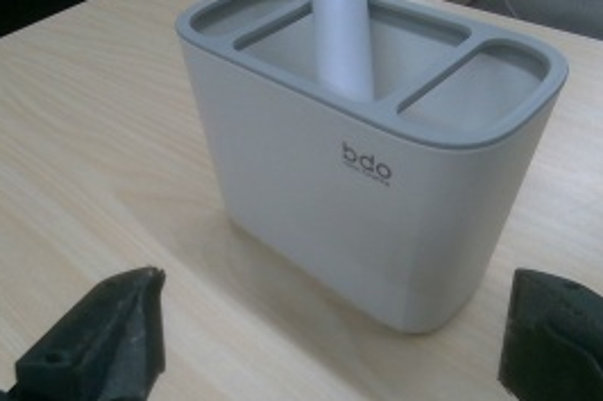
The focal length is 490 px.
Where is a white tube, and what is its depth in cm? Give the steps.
Location: (343, 41)
Edge pixels: (318, 48), (370, 44)
Apparent span = √((370 − 318)² + (48 − 44)²) = 52 px
Actual span ≈ 2.2 cm
Distance = focal length × actual span ÷ apparent span = 490 × 2.2 ÷ 52 = 20.7 cm
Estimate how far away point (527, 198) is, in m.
0.285
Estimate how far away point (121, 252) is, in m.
0.278
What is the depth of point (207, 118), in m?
0.225
